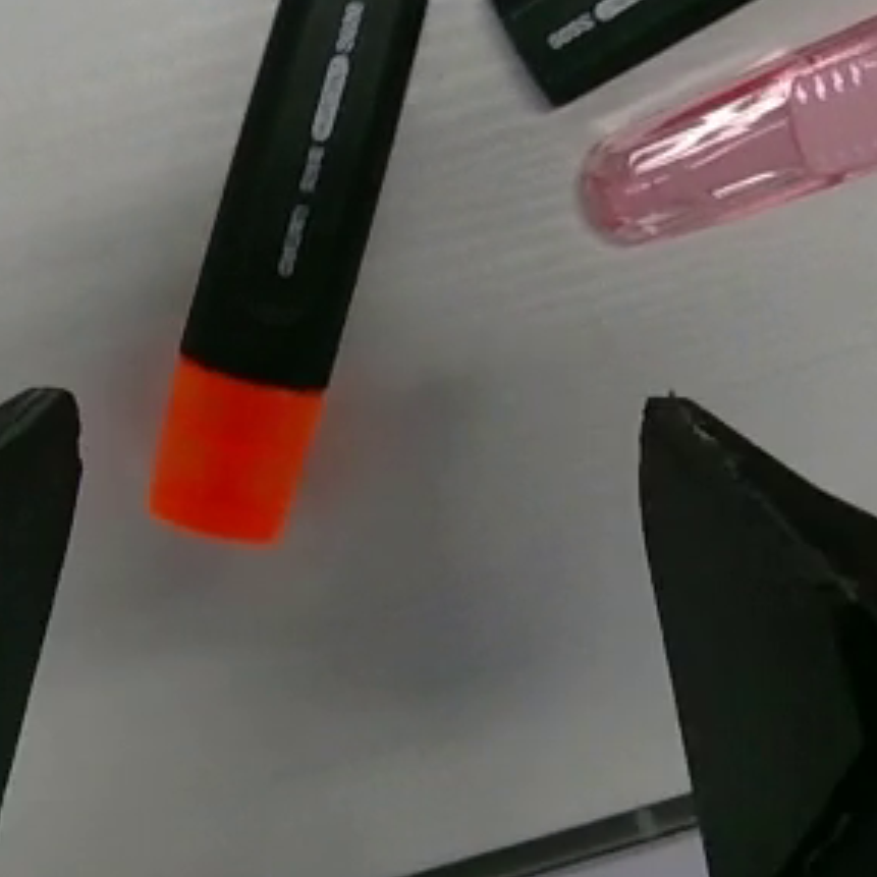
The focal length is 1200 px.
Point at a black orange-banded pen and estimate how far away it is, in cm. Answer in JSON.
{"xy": [319, 123], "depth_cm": 20.2}
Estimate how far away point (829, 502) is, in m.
0.106
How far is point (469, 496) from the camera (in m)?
0.239
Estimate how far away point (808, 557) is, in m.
0.092
